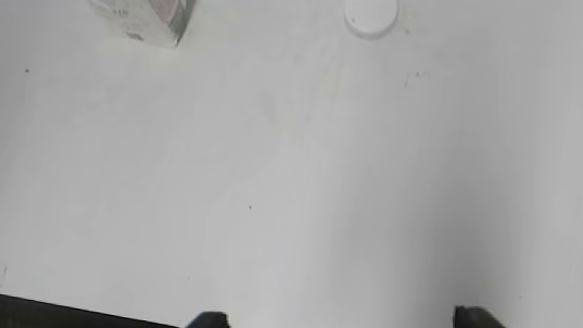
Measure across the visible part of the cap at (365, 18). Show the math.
Actual span ≈ 3.8 cm
Endpoints: (344, 18), (396, 18)
Span in the image = 396 - 344 = 52 px
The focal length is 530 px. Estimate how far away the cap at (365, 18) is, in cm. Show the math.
Depth = focal length · actual span / span in the image = 530 · 3.8 / 52 = 38.7 cm
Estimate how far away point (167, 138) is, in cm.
38.6
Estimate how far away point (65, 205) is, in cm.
38.1
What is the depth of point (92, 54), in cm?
39.4
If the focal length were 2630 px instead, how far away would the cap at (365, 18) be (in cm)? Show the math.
Depth = focal length · actual span / span in the image = 2630 · 3.8 / 52 = 192.2 cm
